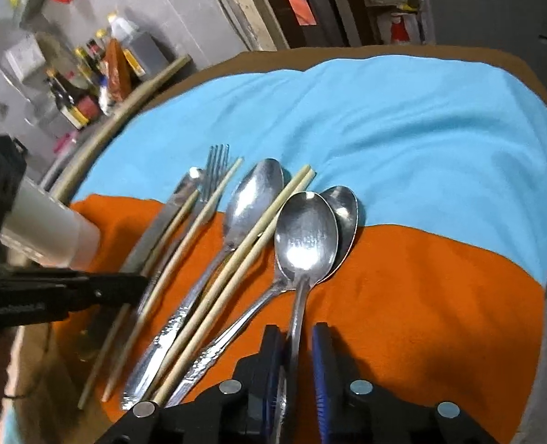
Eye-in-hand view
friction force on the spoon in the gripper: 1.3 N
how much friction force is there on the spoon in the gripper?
the friction force on that spoon is 1.3 N.
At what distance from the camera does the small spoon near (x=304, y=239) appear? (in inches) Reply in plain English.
The distance between the camera and the small spoon near (x=304, y=239) comes out to 5.4 inches.
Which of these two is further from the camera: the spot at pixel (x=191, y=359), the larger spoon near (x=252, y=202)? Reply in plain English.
Of the spot at pixel (x=191, y=359) and the larger spoon near (x=252, y=202), the one farther from the camera is the larger spoon near (x=252, y=202).
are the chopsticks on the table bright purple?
no, they're a light wood colour.
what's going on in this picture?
a black gripper is over a table covered in orange and light blue cloth, with metal spoons, a fork and some wooden chopsticks lying on it, and bottles in the background.
